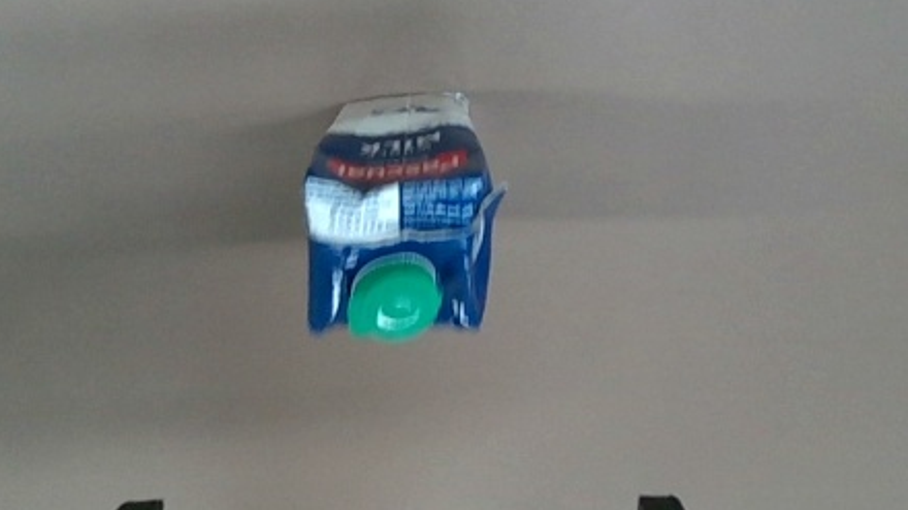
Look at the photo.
Question: How wide is the green cap from the gripper's point of view, in cm? Roughly is fine.
Answer: 3

